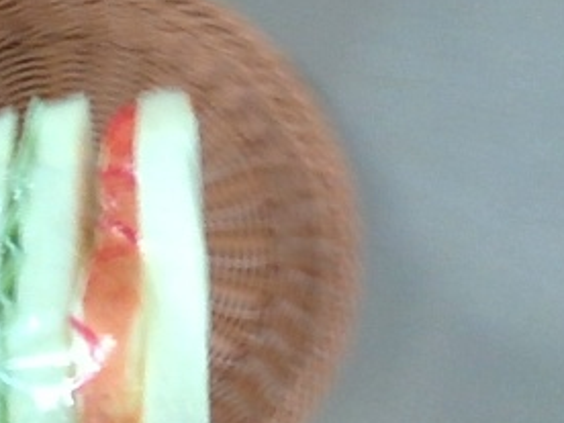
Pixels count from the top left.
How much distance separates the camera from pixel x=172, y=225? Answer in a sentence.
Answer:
It's 0.139 metres away.
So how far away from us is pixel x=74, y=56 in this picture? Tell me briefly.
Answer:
Approximately 0.402 metres.
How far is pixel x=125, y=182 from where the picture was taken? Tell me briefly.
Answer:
Estimated at 0.142 metres.
